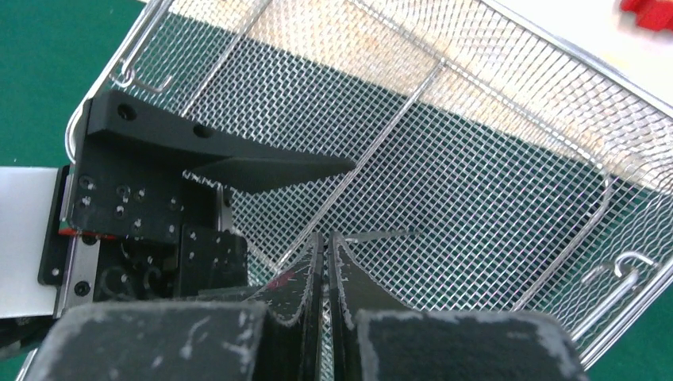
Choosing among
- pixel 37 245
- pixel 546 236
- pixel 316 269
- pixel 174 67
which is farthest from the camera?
pixel 174 67

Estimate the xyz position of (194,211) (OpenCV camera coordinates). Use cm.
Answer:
(-7.3, 1.0, 17.5)

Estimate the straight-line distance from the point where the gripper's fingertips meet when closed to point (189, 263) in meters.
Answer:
0.065

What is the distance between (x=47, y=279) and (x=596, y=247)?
299 millimetres

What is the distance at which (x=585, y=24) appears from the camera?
24.1 centimetres

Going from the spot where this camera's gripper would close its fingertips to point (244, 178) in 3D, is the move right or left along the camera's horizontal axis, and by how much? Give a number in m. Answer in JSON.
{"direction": "left", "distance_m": 0.045}

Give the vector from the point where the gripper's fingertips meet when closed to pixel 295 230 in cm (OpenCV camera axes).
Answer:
(-2.9, 1.0, 12.8)

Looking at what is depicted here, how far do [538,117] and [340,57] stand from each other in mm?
156

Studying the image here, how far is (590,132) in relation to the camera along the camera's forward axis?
0.231 metres

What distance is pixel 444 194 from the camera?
0.255m

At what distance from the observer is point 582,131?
0.764 ft

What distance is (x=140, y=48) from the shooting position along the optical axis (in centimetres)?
24.9

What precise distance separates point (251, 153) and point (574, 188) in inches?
8.58

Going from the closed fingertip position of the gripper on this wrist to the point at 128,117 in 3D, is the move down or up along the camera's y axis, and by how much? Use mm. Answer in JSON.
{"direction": "up", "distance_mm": 52}

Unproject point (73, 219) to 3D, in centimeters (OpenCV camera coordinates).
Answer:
(-9.7, 1.0, 12.5)

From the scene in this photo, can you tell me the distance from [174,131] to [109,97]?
0.089ft

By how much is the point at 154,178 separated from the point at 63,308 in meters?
0.060

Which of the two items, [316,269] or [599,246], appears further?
[599,246]

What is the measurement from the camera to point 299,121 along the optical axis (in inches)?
11.19

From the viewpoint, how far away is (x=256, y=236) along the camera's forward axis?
0.933ft

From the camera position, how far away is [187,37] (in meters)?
0.313

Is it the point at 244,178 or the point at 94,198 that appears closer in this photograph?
the point at 94,198

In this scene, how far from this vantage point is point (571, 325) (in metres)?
0.186

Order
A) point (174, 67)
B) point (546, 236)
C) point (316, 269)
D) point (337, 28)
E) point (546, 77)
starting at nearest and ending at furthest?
point (316, 269) → point (546, 77) → point (546, 236) → point (337, 28) → point (174, 67)

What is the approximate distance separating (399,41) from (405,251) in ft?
0.537

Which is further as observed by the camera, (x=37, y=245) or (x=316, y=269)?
(x=37, y=245)

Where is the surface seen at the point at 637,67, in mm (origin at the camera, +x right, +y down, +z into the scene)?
(206, -85, 232)
